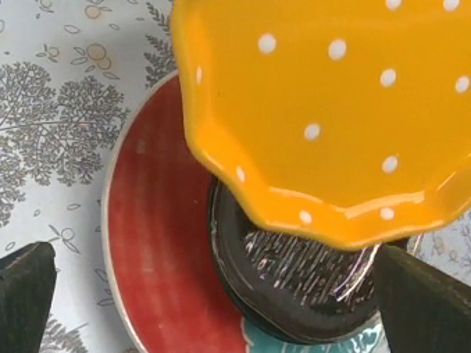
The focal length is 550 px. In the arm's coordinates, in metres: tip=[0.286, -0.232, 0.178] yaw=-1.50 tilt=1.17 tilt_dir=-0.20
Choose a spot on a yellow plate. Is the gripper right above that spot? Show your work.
Yellow plate: pixel (350, 106)
Going straight down, the gripper lands at: (53, 280)
Error right in the picture ~ 0.096 m
Error up in the picture ~ 0.075 m
Picture right, in the arm's axes = (cos(yaw), sin(yaw)) = (cos(-1.50), sin(-1.50)) = (0.071, -0.997)
Picture up, in the arm's axes = (-sin(yaw), cos(yaw)) = (0.997, 0.071)
Move = error right * picture right + error up * picture up = 0.096 * (0.071, -0.997) + 0.075 * (0.997, 0.071) = (0.082, -0.090) m
New position = tip + move = (0.286, -0.232) + (0.082, -0.090) = (0.368, -0.322) m
Distance to move = sqrt(0.082**2 + (-0.090)**2) = 0.122 m
Lined up (within 0.02 m)? 0.122 >= 0.02, so no
